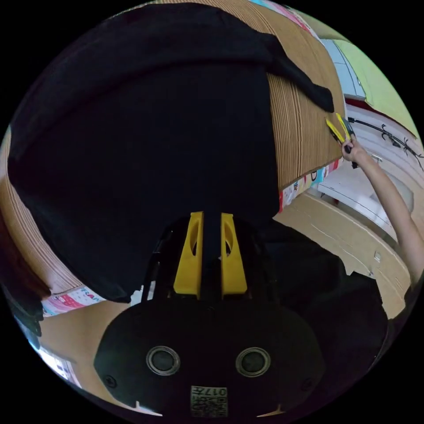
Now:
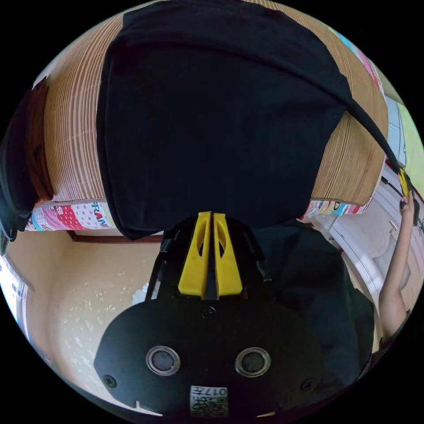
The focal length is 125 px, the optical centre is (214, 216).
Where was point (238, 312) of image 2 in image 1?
on the gripper
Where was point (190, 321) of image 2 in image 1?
on the gripper
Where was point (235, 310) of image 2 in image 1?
on the gripper
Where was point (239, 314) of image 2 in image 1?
on the gripper
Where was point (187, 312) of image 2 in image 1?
on the gripper
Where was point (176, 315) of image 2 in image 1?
on the gripper
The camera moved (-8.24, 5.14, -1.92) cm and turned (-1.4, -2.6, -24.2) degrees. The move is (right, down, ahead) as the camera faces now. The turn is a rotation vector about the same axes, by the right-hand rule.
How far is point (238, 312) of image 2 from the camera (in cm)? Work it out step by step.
Same point in image 1: it moves with the camera, so can't triangulate
Depth ≈ 4.6 cm
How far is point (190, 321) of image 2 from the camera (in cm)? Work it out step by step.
Same point in image 1: it moves with the camera, so can't triangulate
Depth ≈ 4.2 cm
